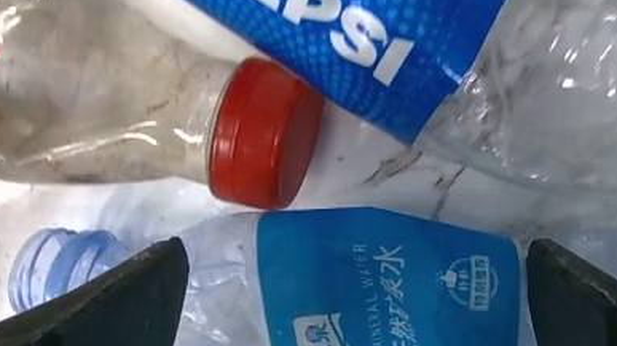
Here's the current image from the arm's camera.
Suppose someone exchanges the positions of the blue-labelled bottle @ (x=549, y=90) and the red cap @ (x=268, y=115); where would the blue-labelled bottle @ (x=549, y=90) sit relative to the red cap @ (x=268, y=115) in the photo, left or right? left
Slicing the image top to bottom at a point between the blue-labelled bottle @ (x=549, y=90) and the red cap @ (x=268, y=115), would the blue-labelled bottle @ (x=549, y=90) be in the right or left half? right
